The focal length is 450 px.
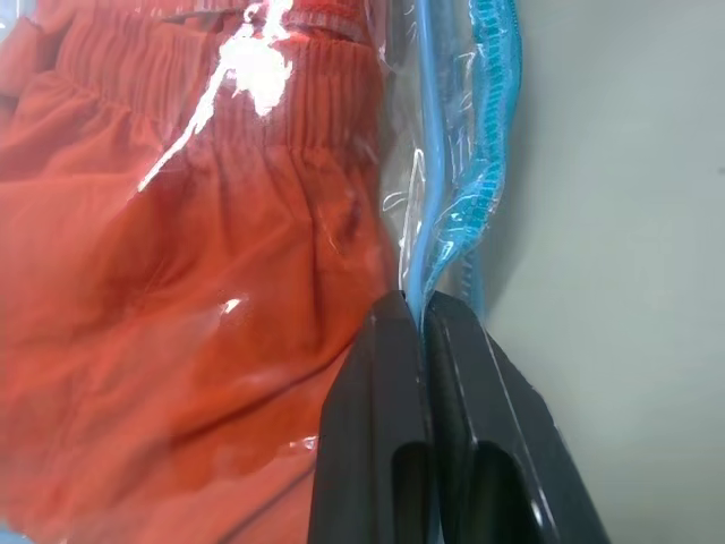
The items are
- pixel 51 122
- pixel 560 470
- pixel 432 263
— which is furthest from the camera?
pixel 51 122

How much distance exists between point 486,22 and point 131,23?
96 mm

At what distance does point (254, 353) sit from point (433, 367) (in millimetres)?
49

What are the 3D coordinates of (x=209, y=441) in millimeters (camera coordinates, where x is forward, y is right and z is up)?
(106, -36, -40)

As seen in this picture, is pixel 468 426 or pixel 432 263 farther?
pixel 432 263

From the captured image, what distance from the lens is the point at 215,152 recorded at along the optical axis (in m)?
0.112

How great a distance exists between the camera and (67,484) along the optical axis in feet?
0.378

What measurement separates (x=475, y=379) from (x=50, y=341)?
0.372 feet

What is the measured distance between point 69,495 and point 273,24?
132mm

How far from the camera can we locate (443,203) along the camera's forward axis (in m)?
0.097

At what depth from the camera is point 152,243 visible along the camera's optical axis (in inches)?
4.44

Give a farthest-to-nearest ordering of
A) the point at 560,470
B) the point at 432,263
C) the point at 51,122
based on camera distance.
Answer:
the point at 51,122
the point at 432,263
the point at 560,470

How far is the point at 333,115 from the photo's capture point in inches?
4.38

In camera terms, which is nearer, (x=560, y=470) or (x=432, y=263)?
(x=560, y=470)

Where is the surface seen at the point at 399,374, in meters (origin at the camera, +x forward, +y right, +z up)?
(0.066, 0.005, -0.015)

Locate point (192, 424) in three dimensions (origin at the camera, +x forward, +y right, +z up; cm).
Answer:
(10.6, -4.1, -3.6)

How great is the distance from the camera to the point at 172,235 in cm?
11.3

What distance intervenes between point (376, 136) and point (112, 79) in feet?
0.253

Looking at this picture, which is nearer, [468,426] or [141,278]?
[468,426]

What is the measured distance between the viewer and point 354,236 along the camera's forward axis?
10.9 centimetres

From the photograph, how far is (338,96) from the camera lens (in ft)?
0.364

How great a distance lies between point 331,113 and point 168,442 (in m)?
0.090

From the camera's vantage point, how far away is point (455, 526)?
0.064m
